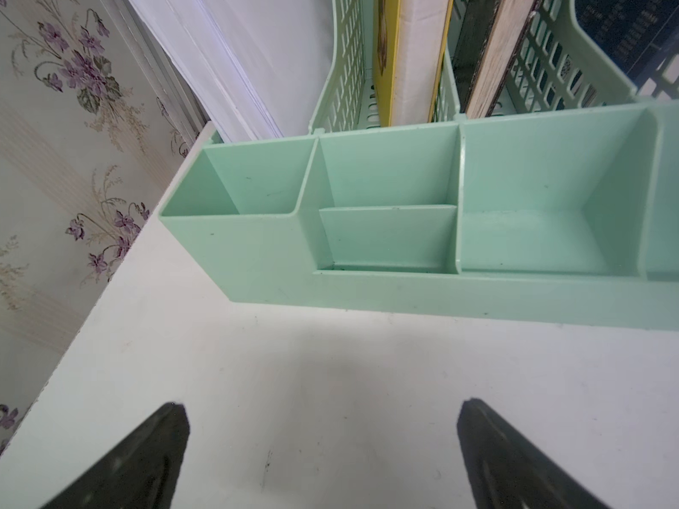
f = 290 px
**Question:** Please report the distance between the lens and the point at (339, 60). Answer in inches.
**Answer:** 9.4 inches

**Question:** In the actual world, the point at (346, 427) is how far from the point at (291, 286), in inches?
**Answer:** 3.3 inches

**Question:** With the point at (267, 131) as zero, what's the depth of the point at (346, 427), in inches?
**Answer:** -2.3 inches

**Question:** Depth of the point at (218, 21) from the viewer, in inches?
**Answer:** 6.8 inches

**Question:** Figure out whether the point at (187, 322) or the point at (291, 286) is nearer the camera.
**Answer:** the point at (291, 286)

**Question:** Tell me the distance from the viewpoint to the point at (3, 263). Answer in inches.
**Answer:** 9.8 inches

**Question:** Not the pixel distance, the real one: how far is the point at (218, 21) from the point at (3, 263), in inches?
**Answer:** 11.2 inches

